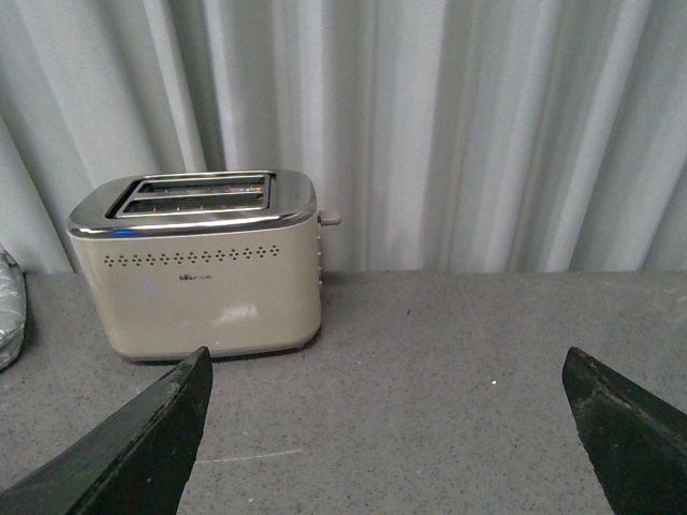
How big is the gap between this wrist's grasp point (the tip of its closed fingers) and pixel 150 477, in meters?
0.05

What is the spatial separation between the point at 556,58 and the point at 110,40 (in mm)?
556

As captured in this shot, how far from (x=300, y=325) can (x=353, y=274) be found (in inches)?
7.97

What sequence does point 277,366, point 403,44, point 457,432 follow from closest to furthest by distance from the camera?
point 457,432, point 277,366, point 403,44

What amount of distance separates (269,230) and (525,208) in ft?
1.39

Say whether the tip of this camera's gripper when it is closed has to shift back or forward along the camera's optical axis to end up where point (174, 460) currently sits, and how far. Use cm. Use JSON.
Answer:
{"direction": "back", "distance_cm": 1.9}

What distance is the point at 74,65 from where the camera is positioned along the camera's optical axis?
1.691 feet

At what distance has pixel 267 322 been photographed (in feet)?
1.56

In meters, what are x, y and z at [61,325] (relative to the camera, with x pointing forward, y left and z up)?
(0.564, 0.377, -0.084)

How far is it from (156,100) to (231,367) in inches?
14.62

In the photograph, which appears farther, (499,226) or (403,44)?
(499,226)

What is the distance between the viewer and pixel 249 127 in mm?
591

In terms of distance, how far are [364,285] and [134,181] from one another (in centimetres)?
34.0

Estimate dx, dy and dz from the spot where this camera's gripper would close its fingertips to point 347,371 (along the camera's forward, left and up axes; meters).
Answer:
(0.387, 0.005, -0.102)

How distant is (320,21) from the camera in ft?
1.65

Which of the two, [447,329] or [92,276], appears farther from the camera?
[447,329]

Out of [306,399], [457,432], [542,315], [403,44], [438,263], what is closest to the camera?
[457,432]

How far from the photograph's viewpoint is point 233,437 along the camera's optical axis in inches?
16.26

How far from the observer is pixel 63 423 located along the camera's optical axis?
1.409 feet

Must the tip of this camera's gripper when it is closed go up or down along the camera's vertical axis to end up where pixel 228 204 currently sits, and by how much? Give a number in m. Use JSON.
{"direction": "up", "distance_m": 0.083}

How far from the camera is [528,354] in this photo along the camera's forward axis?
0.51 m

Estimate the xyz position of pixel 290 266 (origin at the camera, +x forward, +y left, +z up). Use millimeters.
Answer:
(447, 56, -4)

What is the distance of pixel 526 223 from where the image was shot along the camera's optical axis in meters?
0.67

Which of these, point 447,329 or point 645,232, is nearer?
point 447,329

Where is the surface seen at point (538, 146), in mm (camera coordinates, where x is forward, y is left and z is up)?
(604, -275, 165)

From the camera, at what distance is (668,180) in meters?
0.61

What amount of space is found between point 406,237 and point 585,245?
30.0cm
